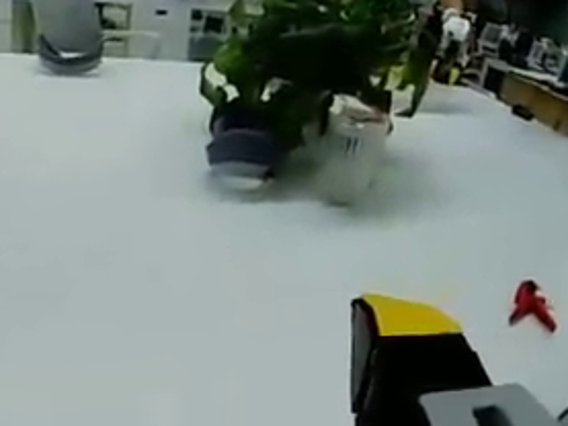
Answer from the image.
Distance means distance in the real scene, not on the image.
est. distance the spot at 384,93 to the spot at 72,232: 18 in
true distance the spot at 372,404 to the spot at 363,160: 20 in
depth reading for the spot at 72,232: 17 in
